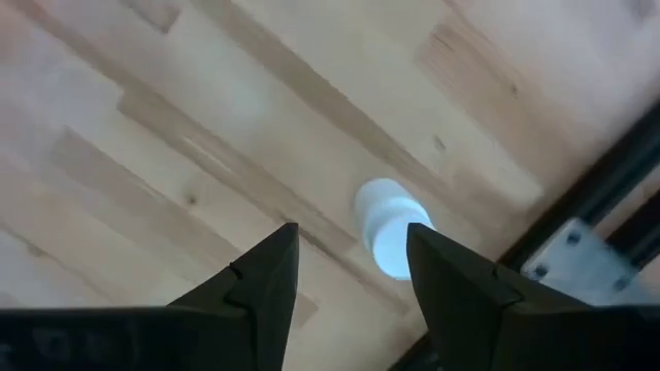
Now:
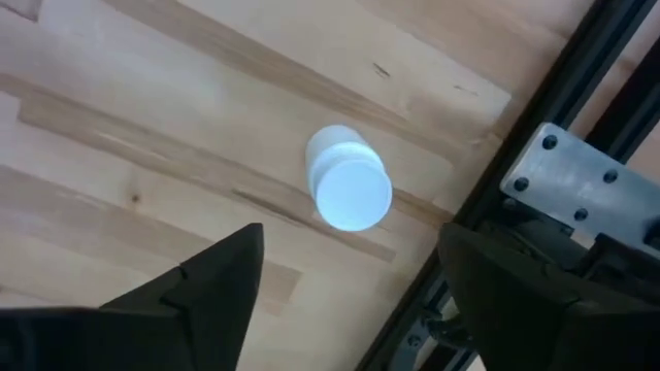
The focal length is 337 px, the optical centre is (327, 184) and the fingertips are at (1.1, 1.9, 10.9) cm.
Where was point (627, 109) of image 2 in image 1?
[645, 226]
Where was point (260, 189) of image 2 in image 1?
[305, 219]
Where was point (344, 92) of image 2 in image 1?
[402, 151]
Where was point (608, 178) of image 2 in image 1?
[619, 285]
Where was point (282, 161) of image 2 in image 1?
[332, 198]
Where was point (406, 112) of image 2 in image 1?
[451, 182]
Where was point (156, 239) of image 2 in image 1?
[198, 244]
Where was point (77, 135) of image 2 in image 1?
[162, 133]
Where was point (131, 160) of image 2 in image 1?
[200, 165]
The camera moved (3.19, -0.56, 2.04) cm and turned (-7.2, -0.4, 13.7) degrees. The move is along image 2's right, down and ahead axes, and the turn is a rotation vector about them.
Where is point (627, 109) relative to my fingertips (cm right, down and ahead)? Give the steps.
Match in image 1: (645, 226)
Lens distortion: small
With the camera's turn undone = (645, 226) rotated by (7.2, 0.4, -13.7) degrees = (647, 106)
Parallax in x = 647 − 627 = 20 px
Pixels from centre = 647 − 327 = 320 px
Depth = (focal length × move right − pixels from centre × move ahead) / parallax = (337 × 3.19 − 320 × 2.04) / 20 = (1075.03 − 652.8) / 20 = 422.23 / 20 = 21.1 cm
Right of the camera ≈ 19.1 cm
Down from the camera ≈ -4.8 cm
Offset = (right, down, depth) − fingertips = (19.1, -4.8, 21.1) − (1.1, 1.9, 10.9) = (18.0, -6.7, 10.2) cm
Is that point where the fingertips would close? no
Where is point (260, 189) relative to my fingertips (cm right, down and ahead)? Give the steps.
Match in image 1: (305, 219)
Lens distortion: small
With the camera's turn undone = (305, 219) rotated by (7.2, 0.4, -13.7) degrees = (311, 181)
Parallax in x = 311 − 260 = 51 px
Pixels from centre = 311 − 327 = -16 px
Depth = (focal length × move right − pixels from centre × move ahead) / parallax = (337 × 3.19 − (-16) × 2.04) / 51 = (1075.03 − (-32.64)) / 51 = 1107.67 / 51 = 21.7 cm
Right of the camera = (x − centre x) × depth / focal length = (260 − 327) × 21.7 / 337 = -4.3 cm
Down from the camera = (y − centre y) × depth / focal length = (189 − 184) × 21.7 / 337 = 0.3 cm
Offset = (right, down, depth) − fingertips = (-4.3, 0.3, 21.7) − (1.1, 1.9, 10.9) = (-5.4, -1.6, 10.8) cm
Is that point where the fingertips would close? no
